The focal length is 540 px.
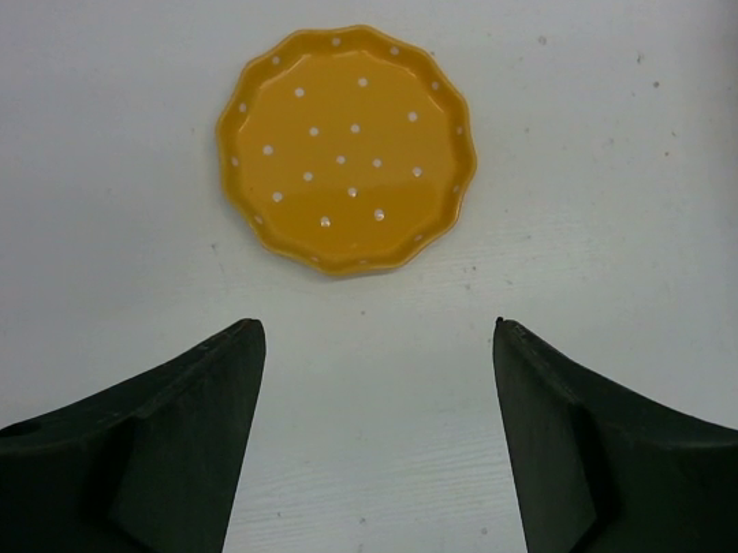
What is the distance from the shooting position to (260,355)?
14.9 cm

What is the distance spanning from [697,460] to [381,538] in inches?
15.21

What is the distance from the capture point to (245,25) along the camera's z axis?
16.84 inches

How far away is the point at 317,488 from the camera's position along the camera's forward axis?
1.288 feet

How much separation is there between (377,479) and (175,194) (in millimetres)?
262

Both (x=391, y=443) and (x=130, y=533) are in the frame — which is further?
(x=391, y=443)

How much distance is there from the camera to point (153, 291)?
0.40m

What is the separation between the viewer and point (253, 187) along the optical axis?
0.40 metres

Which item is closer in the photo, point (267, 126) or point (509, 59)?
point (267, 126)

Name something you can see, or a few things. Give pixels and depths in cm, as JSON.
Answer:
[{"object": "desk", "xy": [612, 115], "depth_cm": 44.1}, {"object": "yellow plate", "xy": [347, 146], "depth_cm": 41.2}]

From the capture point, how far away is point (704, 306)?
428mm

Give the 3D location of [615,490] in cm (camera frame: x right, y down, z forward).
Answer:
(3.2, 2.8, 6.7)

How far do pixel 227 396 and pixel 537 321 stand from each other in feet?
1.11

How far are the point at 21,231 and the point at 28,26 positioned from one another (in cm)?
15.9

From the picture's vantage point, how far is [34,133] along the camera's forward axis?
1.340 ft

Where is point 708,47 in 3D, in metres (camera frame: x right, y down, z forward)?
(0.303, -0.205, 0.455)

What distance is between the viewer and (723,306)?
1.407 feet
